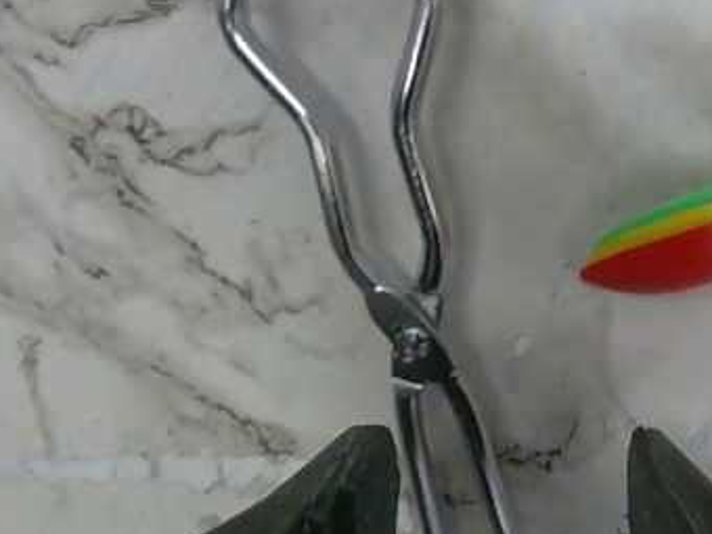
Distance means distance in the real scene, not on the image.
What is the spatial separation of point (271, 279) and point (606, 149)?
6.4cm

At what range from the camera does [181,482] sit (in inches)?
7.41

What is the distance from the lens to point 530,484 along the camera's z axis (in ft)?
0.546

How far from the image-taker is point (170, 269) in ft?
0.579

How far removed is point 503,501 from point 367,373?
35 mm

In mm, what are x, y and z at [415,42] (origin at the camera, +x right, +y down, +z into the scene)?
(10, -36, 152)

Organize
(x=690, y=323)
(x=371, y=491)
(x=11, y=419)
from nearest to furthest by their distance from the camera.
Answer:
(x=371, y=491)
(x=690, y=323)
(x=11, y=419)

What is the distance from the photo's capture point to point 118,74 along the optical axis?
17.0 cm

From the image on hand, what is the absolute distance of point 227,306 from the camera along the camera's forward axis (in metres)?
0.175

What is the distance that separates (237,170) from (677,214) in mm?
77

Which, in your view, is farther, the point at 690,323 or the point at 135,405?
the point at 135,405

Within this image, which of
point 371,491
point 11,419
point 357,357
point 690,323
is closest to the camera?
point 371,491

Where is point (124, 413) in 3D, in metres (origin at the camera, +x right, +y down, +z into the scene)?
(-0.044, 0.029, 0.188)

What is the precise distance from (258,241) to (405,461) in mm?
49

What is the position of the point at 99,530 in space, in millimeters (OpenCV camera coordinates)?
(-52, 54, 197)

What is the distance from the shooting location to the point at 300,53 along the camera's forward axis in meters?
0.159

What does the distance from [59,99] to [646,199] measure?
0.340ft

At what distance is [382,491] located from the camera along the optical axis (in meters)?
0.135

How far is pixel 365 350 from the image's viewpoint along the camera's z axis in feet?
0.555

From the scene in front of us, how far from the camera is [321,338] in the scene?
0.171m

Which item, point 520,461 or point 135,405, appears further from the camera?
point 135,405

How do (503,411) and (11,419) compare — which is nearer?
(503,411)
